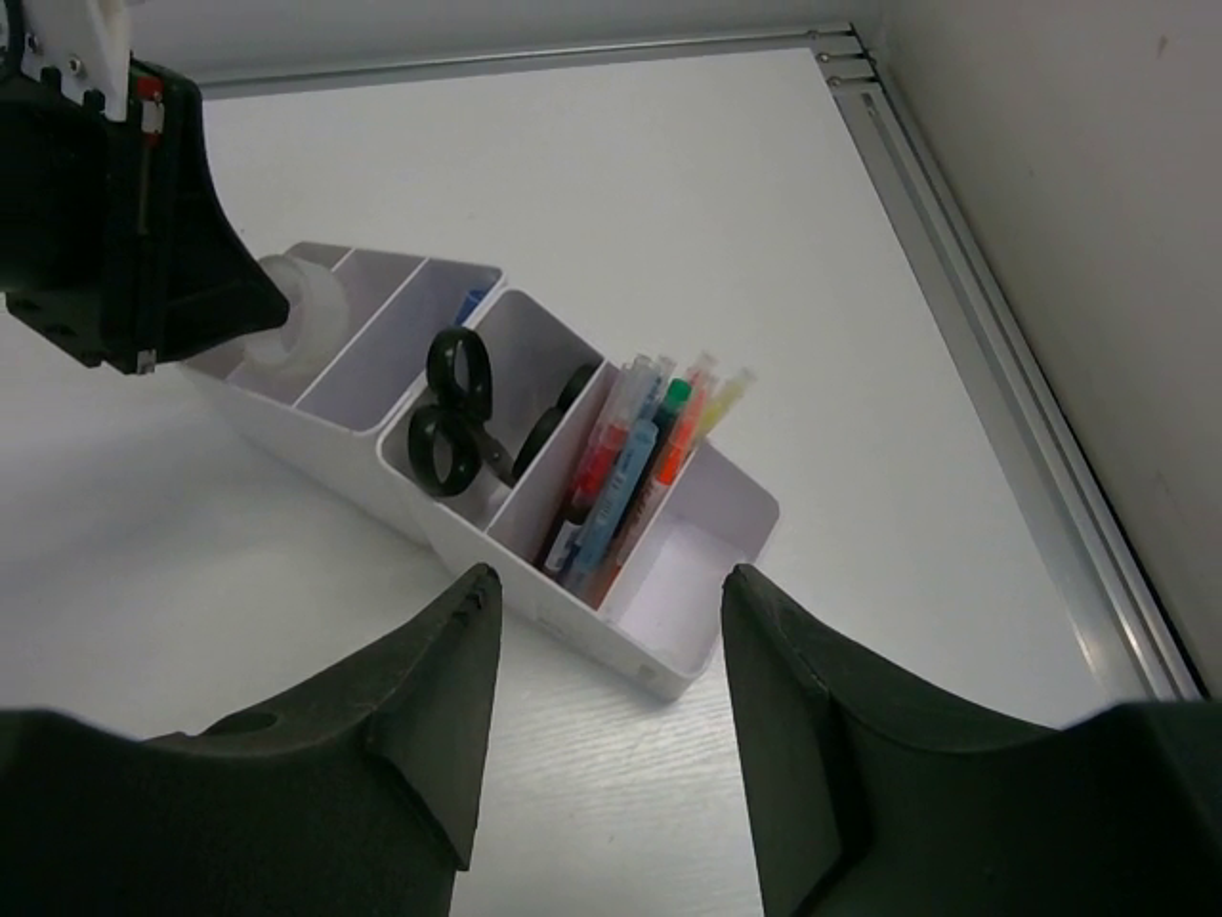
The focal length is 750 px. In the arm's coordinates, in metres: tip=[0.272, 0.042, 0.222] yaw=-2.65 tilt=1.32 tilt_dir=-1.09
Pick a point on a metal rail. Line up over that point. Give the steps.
Metal rail: at (993, 363)
Going straight down, the gripper lands at: (602, 739)
Offset right in the image ≈ 0.256 m
Offset up in the image ≈ 0.230 m
Image right, in the arm's axes = (cos(yaw), sin(yaw)) = (cos(-2.65), sin(-2.65)) = (-0.882, -0.472)
Image up, in the arm's axes = (-sin(yaw), cos(yaw)) = (0.472, -0.882)
Move = offset right * image right + offset up * image up = 0.256 * (-0.882, -0.472) + 0.230 * (0.472, -0.882) = (-0.117, -0.324) m
Target = tip + move = (0.272, 0.042) + (-0.117, -0.324) = (0.155, -0.282) m
Distance to move = sqrt((-0.117)^2 + (-0.324)^2) = 0.344 m
Already lined up (within 0.02 m)? 0.344 >= 0.02, so no
